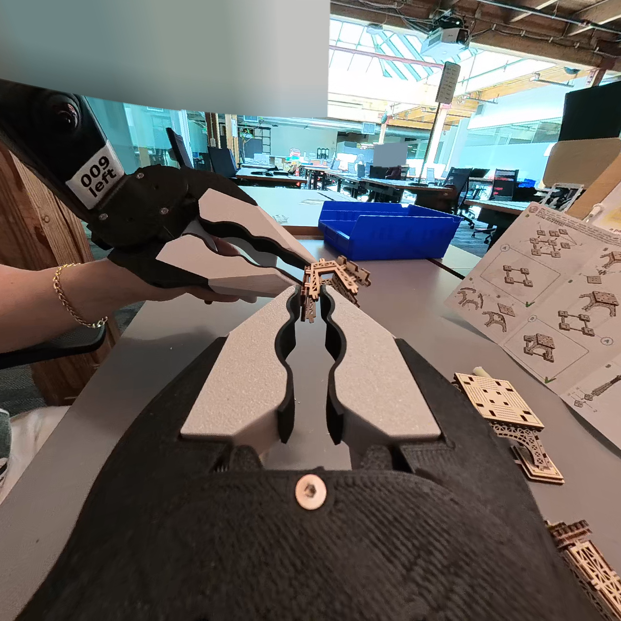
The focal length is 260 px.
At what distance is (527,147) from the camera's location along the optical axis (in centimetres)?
490.7

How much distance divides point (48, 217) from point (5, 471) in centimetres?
66.1

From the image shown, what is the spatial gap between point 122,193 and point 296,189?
172.2cm

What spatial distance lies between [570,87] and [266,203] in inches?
292.79

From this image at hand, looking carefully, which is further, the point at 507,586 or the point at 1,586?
the point at 1,586

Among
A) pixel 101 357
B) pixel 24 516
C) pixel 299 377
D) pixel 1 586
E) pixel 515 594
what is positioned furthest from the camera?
pixel 101 357

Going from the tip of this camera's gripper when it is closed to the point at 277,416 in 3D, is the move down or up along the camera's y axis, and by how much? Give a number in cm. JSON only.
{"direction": "down", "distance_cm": 4.3}

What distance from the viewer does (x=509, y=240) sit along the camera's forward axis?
339 millimetres

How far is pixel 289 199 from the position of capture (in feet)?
4.169

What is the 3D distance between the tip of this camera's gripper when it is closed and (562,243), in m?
0.339

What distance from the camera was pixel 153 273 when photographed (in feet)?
0.541

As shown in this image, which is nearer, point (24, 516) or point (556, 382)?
point (24, 516)

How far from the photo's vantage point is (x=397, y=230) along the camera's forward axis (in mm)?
577

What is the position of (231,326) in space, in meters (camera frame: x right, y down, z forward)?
(-0.101, 0.020, 0.332)

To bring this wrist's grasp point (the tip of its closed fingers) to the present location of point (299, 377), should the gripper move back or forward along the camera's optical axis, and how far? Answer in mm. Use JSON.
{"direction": "forward", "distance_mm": 111}

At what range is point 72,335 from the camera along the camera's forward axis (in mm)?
339

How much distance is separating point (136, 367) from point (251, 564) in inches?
10.66

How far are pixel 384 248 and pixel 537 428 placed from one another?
1.533ft

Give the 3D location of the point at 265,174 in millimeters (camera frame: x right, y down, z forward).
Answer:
(-509, -1542, 2961)

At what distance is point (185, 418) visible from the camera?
2.63 inches

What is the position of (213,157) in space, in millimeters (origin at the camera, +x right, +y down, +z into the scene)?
(-1094, -1739, 2953)

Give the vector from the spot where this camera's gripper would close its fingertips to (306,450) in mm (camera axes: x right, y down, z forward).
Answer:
(-3, 120, 45)

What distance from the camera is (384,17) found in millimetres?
4074

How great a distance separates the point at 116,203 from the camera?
18.0cm

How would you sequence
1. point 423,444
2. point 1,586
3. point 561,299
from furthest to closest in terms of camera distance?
1. point 561,299
2. point 1,586
3. point 423,444

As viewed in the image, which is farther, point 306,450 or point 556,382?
point 556,382

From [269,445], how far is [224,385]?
0.022 m
